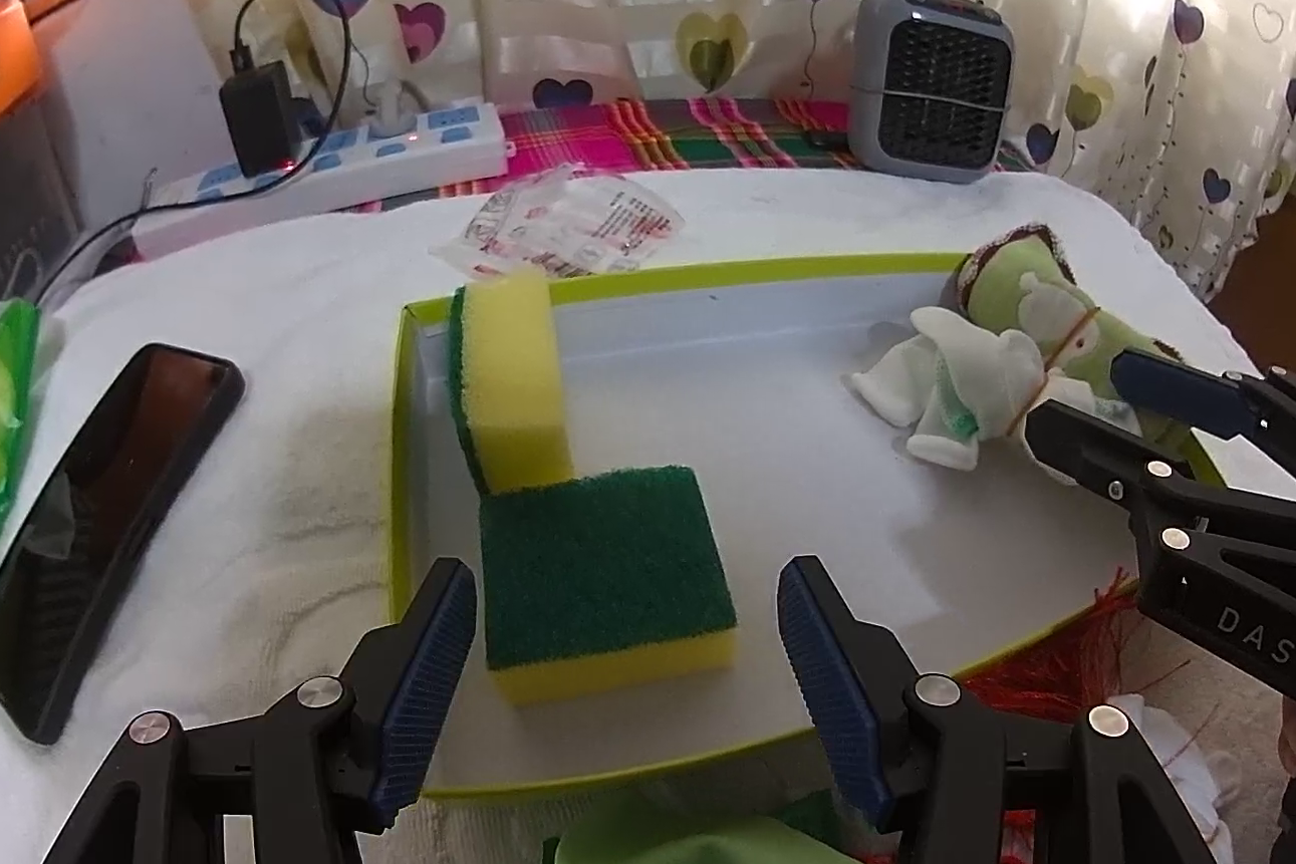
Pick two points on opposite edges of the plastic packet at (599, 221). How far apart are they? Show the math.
Real size ≈ 9.7 cm
Endpoints: (470, 221), (682, 221)
Size in pixels = 682 − 470 = 212 px
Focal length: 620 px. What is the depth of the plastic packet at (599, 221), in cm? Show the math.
Distance = focal length × real size ÷ size in pixels = 620 × 9.7 ÷ 212 = 28.4 cm
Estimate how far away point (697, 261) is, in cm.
26.8
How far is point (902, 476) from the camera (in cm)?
19.0
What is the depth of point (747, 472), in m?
0.191
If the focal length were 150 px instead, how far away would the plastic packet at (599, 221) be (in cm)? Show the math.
Distance = focal length × real size ÷ size in pixels = 150 × 9.7 ÷ 212 = 6.9 cm
